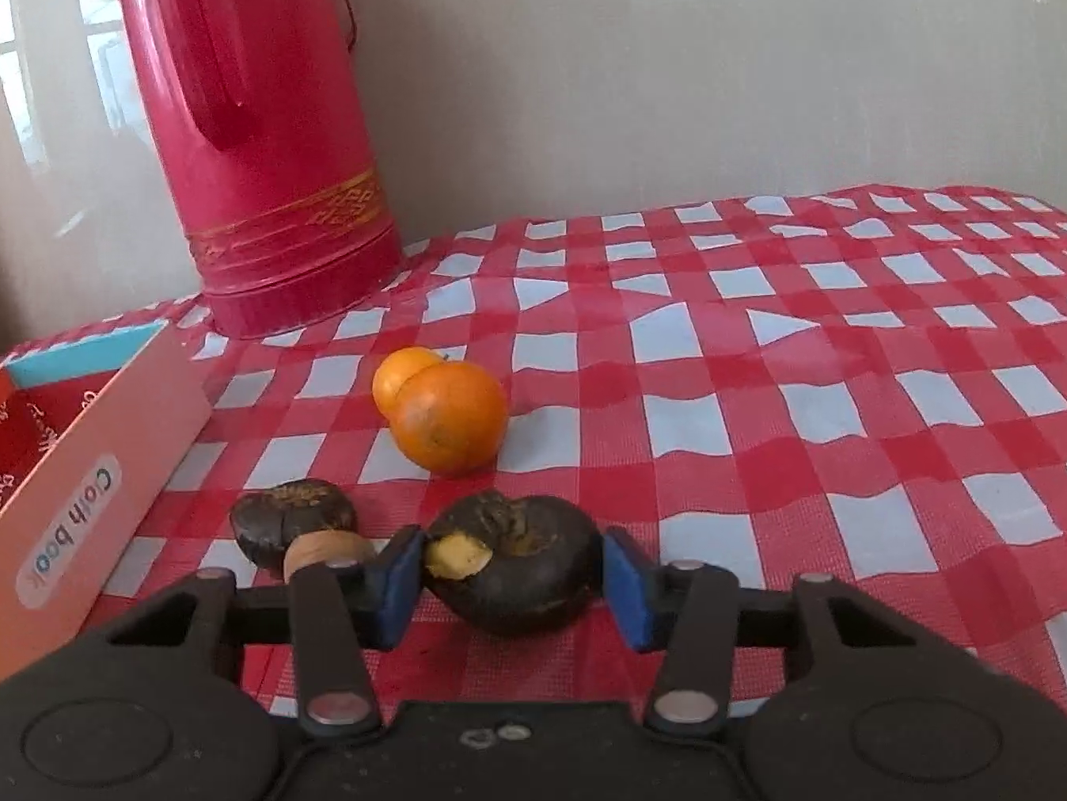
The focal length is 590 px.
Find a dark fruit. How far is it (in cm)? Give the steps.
Pixel: (514, 564)
Endpoints: (504, 635), (519, 499)
Size in pixels = sqrt((519 - 504)^2 + (635 - 499)^2) = 137 px
True size ≈ 3.1 cm
Distance from the camera = focal length * true size / size in pixels = 590 * 3.1 / 137 = 13.4 cm
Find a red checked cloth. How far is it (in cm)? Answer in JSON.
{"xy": [905, 393], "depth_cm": 19.7}
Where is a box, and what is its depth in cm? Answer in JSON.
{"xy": [25, 490], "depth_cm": 15.4}
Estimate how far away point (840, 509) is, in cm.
16.2
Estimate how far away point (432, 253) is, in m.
0.412
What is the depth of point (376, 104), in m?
0.417
